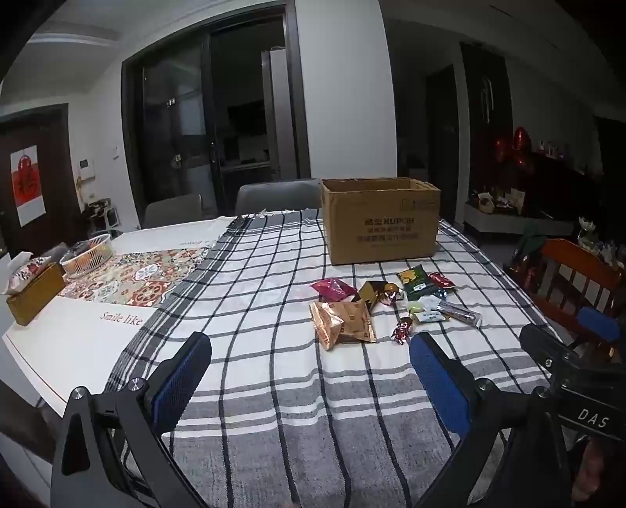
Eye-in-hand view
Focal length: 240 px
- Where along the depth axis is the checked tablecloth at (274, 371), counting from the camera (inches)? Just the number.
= 10.6
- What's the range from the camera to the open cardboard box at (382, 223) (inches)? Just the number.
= 17.5
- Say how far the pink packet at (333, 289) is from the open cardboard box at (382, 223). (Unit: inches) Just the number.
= 7.0
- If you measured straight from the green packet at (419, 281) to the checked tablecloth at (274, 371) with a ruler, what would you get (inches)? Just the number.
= 10.6
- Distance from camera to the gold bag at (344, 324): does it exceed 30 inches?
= Nope
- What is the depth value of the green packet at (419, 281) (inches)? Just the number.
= 14.7
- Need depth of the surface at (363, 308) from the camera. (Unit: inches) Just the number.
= 12.7
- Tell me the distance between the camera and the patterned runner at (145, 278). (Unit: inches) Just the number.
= 20.4
